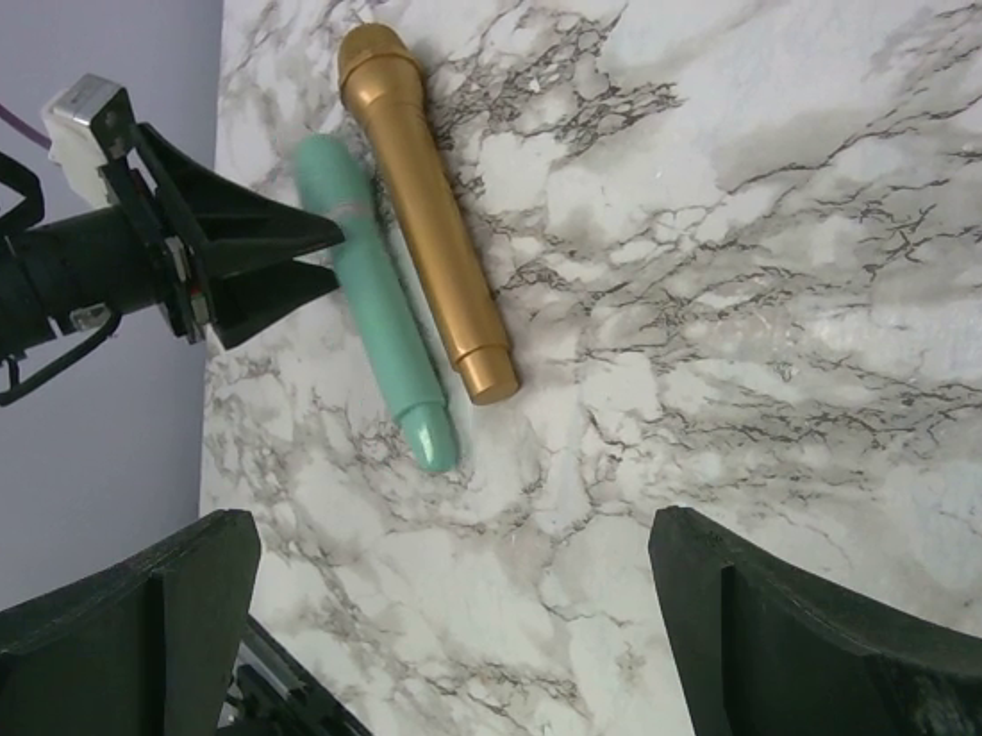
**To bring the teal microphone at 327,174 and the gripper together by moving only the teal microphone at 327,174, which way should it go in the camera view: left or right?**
right

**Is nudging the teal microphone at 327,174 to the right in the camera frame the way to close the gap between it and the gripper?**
yes

